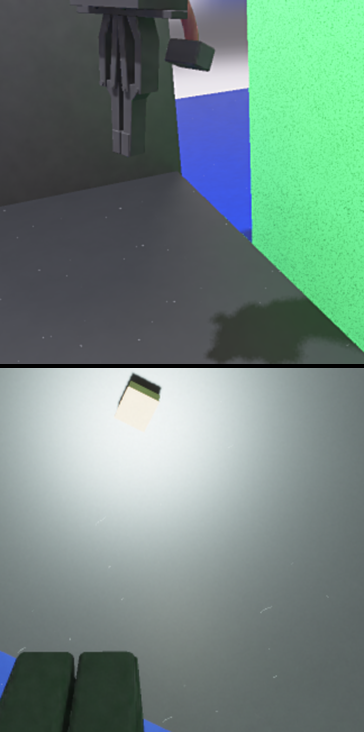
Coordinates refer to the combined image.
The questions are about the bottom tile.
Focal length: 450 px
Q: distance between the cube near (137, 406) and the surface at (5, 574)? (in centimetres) Approximately 23.1 centimetres
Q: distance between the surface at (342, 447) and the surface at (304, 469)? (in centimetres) Approximately 3.5 centimetres
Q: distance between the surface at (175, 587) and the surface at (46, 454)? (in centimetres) Approximately 18.6 centimetres
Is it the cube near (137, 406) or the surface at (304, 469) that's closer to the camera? The cube near (137, 406)
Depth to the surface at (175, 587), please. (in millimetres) Approximately 463 millimetres
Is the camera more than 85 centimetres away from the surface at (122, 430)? Nope
